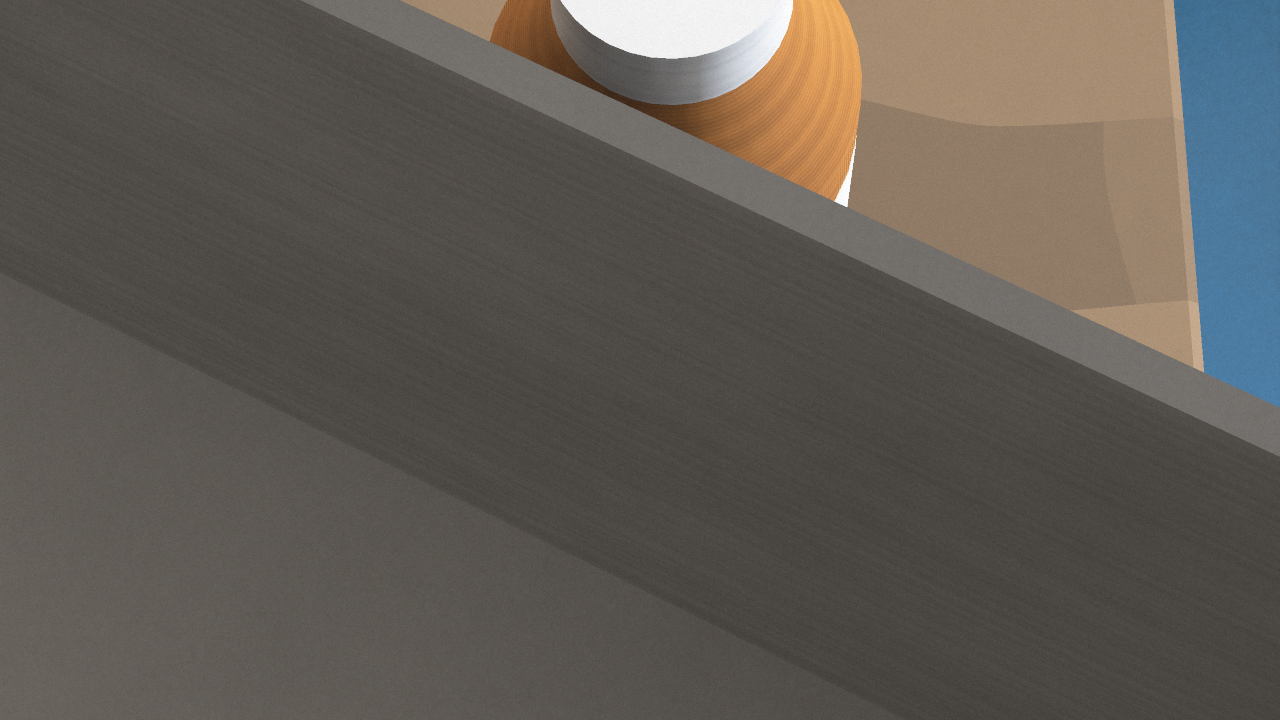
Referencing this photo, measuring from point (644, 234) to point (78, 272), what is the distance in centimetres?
15.8

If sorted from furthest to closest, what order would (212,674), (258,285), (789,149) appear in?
1. (212,674)
2. (258,285)
3. (789,149)

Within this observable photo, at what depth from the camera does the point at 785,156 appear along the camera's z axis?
1.192 ft

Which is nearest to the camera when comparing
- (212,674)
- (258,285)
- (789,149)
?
(789,149)

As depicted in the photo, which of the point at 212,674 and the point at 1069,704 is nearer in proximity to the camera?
the point at 1069,704

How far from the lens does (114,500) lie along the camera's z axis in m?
0.44

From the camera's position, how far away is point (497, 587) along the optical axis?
43.9 cm

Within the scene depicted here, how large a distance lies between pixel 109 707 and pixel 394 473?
5.6 centimetres

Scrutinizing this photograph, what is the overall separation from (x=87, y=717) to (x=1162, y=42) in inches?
8.01

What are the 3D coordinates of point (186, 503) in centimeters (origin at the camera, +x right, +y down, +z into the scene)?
(-7.0, 2.2, 44.4)

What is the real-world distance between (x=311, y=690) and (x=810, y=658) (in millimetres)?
76

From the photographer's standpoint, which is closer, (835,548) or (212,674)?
(835,548)

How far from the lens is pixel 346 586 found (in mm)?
439

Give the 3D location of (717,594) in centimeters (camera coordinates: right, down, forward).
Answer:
(1.1, 3.4, 41.9)

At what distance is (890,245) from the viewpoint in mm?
277

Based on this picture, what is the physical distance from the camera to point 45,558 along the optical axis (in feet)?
1.45

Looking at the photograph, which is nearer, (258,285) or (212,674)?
(258,285)

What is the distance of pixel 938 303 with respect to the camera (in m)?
0.28

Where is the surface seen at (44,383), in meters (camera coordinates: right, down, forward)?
(-0.094, 0.004, 0.451)

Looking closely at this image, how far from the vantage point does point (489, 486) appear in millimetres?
427

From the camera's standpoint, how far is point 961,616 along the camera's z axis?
36.8 centimetres

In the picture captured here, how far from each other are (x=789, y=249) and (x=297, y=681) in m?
0.18

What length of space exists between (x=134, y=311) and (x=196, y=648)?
0.05 metres
